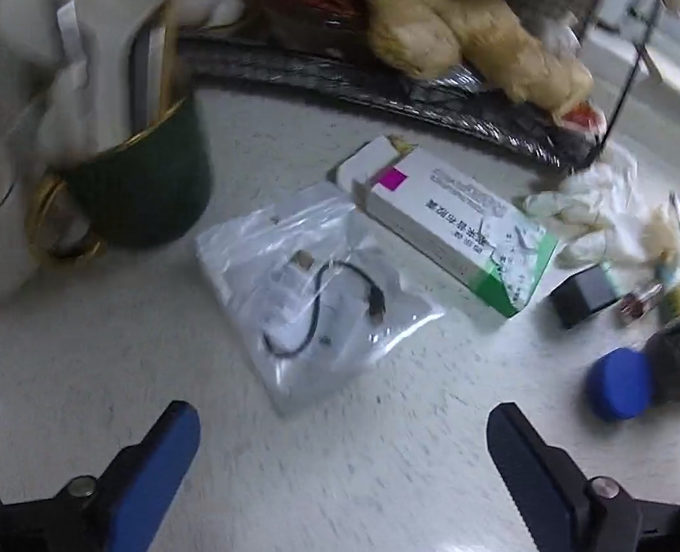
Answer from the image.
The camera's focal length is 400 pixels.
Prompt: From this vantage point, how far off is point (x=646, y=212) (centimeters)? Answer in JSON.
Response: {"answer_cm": 25.7}

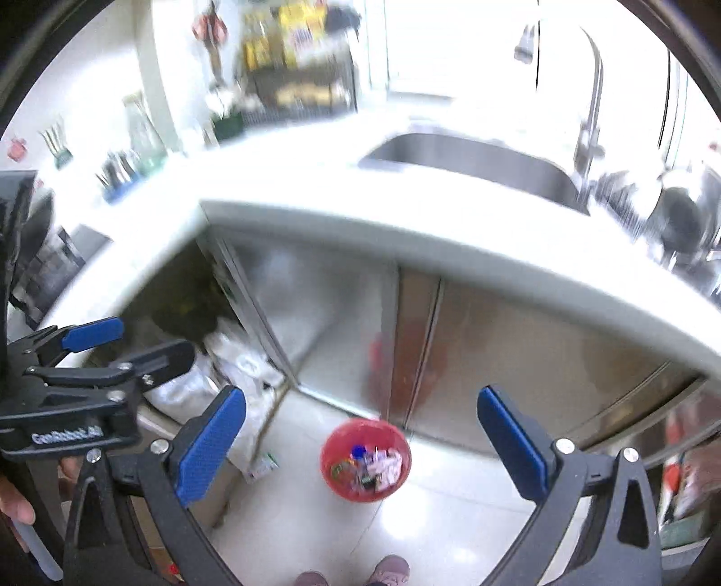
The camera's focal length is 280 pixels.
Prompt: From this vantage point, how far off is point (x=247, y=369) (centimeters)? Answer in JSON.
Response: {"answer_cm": 72.5}

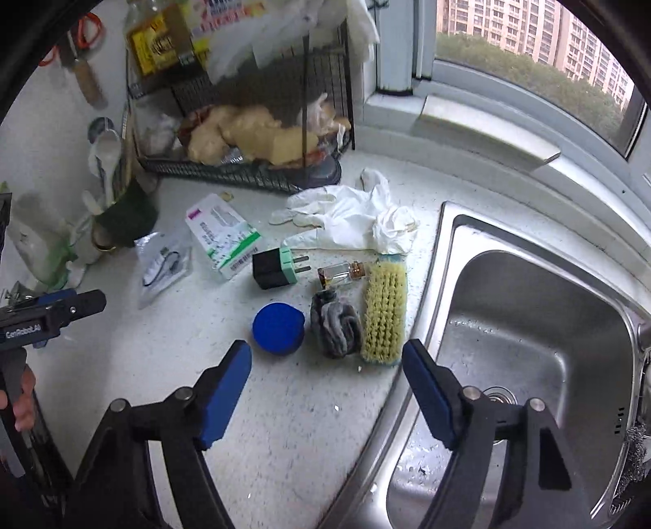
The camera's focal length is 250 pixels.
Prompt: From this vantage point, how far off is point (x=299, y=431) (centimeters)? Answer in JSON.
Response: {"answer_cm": 16.3}

